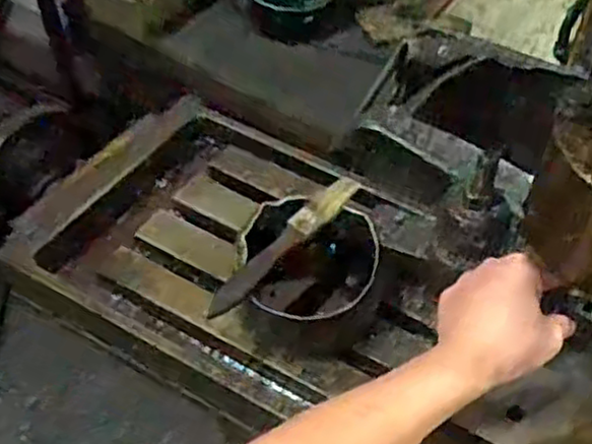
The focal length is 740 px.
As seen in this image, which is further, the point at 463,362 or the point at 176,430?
the point at 176,430

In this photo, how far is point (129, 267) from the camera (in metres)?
0.572

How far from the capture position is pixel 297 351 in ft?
1.777

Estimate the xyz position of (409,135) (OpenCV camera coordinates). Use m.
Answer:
(0.104, -0.076, 0.683)

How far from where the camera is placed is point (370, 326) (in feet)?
1.830

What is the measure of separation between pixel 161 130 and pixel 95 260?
0.440 feet

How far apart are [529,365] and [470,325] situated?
45 millimetres

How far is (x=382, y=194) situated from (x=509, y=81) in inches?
8.47

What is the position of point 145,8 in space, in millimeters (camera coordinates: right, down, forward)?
(-308, -435, 1652)

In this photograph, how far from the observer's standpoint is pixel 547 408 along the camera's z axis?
0.491 metres

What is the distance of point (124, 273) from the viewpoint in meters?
0.572

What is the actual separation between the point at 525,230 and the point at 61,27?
144.1 centimetres

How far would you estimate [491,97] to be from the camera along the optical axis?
29.98 inches

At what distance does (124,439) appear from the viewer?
0.554 metres

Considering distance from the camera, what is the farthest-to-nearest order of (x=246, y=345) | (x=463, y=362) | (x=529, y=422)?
(x=246, y=345) > (x=529, y=422) > (x=463, y=362)

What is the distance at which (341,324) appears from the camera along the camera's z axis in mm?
551

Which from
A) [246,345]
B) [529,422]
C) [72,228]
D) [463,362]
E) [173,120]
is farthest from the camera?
[173,120]

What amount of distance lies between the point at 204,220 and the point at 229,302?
0.547 feet

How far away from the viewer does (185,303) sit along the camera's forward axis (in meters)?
0.576

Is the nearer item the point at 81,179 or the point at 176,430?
the point at 176,430

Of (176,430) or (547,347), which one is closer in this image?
(547,347)

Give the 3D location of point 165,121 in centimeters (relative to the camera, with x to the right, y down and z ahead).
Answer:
(-11.9, -8.9, 71.4)

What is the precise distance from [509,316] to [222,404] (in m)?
0.265
